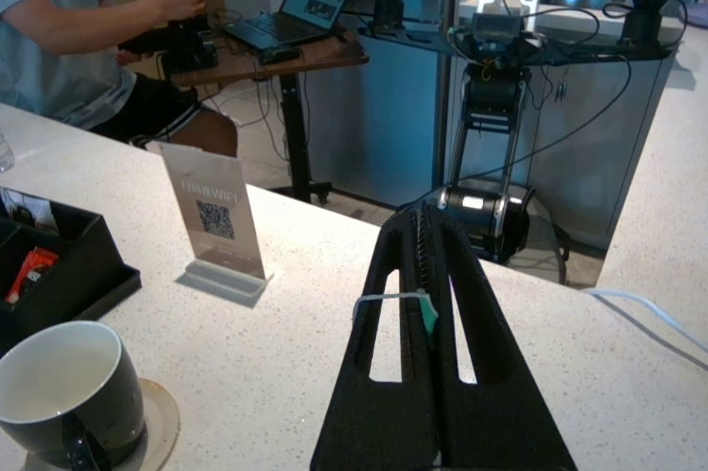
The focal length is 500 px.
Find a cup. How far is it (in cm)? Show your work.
Pixel: (60, 385)
Endpoints: (17, 344), (135, 448)
Size in pixels = sqrt((135 - 17)**2 + (448 - 344)**2) = 157 px
Real size ~ 11.9 cm
Depth = focal length * real size / size in pixels = 500 * 11.9 / 157 = 37.9 cm
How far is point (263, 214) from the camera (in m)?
0.66
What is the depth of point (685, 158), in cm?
75.0
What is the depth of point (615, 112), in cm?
138.6
